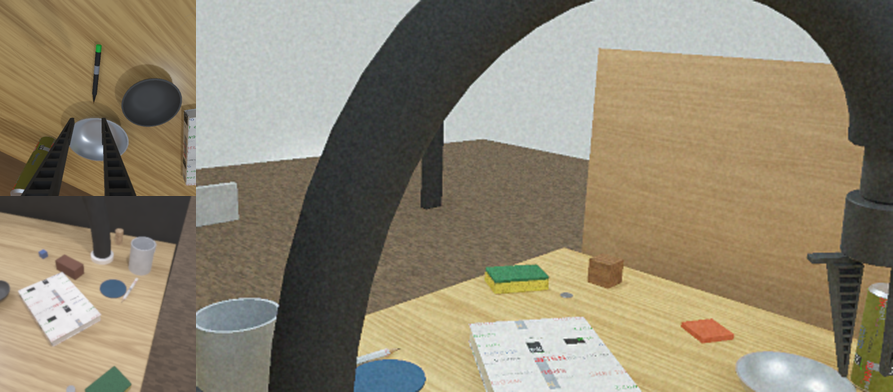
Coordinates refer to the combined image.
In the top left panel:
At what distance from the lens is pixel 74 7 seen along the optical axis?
0.730 feet

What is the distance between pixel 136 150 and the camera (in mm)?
379

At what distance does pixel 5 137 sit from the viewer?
0.40 meters

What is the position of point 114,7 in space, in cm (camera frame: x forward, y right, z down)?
(21.6, 2.4, -13.3)

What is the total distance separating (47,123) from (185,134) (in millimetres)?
315

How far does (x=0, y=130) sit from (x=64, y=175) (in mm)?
236

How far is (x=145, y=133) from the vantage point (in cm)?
34.4

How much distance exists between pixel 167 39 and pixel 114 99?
14.1 centimetres

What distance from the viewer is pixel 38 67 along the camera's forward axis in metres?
0.28

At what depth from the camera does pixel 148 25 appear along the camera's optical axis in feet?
0.74

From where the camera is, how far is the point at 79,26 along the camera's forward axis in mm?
236

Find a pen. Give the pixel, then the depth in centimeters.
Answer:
[96,70], 26.3 centimeters

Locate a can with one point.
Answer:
(33, 164)

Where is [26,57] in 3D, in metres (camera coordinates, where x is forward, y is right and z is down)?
(0.274, -0.129, -0.073)

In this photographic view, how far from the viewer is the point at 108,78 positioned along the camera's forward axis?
0.28 m

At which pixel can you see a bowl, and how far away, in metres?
[151,102], 0.292 metres

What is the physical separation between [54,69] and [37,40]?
5.4cm
